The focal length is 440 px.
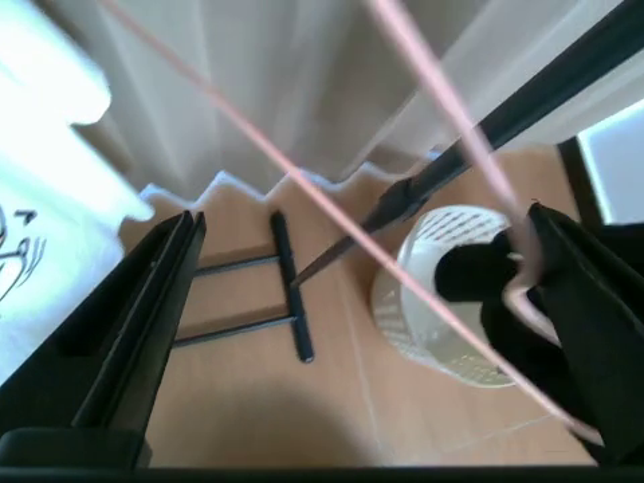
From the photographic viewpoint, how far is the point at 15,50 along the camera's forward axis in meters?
0.329

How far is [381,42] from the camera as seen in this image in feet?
2.164

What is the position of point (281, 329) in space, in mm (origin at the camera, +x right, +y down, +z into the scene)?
(-106, 230, 1156)

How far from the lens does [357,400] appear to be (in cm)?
115.4

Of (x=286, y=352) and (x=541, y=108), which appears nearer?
(x=541, y=108)

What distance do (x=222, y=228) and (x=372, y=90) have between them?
0.585 meters

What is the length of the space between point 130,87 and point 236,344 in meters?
0.733

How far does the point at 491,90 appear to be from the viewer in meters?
0.874

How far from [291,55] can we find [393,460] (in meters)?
1.021

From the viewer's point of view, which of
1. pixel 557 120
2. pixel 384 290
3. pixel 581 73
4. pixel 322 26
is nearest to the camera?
pixel 581 73

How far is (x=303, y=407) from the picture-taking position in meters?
1.124

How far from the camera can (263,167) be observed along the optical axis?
104.3 centimetres

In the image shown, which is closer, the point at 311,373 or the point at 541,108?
the point at 541,108

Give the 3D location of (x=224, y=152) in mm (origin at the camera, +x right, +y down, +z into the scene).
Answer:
(-224, -208, 1021)

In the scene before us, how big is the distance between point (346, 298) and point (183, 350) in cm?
44.5

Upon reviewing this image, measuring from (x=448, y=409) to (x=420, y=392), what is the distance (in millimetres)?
94

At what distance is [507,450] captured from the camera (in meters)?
1.207

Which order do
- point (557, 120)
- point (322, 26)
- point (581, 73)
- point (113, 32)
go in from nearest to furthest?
point (581, 73) → point (113, 32) → point (322, 26) → point (557, 120)

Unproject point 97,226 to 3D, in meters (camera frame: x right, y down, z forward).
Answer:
(-0.322, -0.023, 0.633)

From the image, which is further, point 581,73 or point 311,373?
point 311,373

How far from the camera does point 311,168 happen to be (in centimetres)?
119.7

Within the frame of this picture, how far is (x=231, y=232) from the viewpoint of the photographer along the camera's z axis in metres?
1.188

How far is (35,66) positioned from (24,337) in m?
0.334
